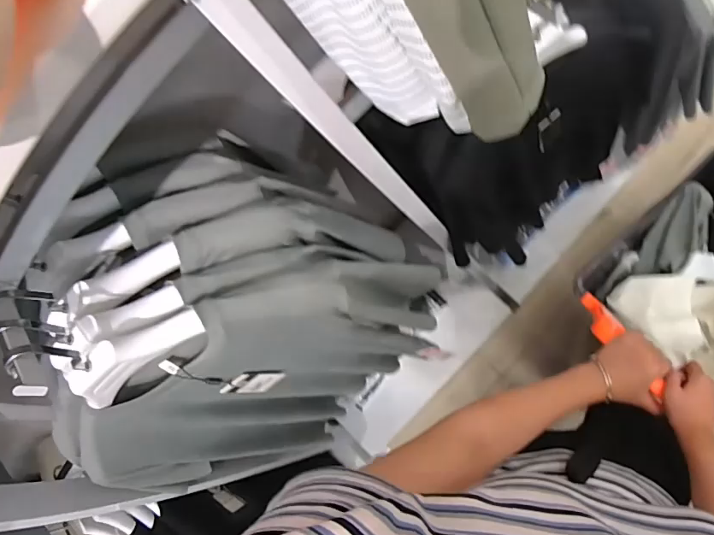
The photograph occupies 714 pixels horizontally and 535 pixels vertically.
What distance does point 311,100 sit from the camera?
37.2cm

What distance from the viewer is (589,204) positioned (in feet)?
4.44

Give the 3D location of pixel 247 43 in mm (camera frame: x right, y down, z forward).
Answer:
(-72, -130, 294)

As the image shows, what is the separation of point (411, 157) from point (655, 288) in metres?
0.56

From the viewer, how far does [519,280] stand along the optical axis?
4.570ft

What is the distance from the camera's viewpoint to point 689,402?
514 mm

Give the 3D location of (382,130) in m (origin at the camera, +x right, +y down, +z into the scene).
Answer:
(0.037, -0.212, 0.802)

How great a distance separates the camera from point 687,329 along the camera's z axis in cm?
89.7

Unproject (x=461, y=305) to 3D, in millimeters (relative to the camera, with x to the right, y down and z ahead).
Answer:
(286, 106, 1433)

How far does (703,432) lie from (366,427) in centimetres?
109.8

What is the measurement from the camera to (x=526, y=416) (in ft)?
1.60

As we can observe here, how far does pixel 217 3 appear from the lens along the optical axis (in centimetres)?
26.0

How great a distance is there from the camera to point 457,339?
4.677 feet

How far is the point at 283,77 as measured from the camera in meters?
0.33
